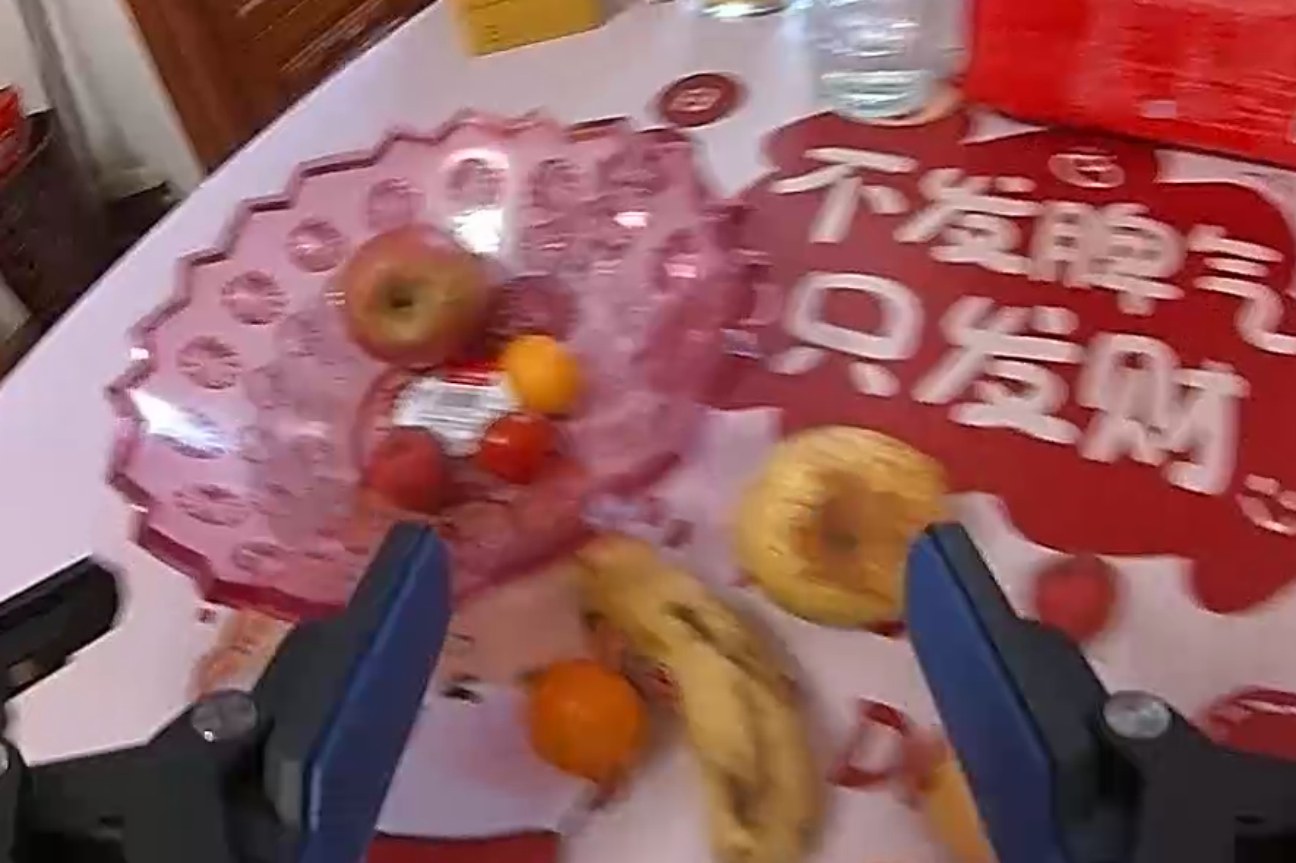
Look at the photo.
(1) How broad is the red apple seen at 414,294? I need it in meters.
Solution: 0.068 meters
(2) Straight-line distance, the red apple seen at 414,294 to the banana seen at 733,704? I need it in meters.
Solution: 0.215 meters
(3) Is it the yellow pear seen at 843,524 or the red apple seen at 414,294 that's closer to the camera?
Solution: the yellow pear
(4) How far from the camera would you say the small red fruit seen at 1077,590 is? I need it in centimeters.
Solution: 26.1 centimeters
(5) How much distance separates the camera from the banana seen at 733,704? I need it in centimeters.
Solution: 24.6 centimeters
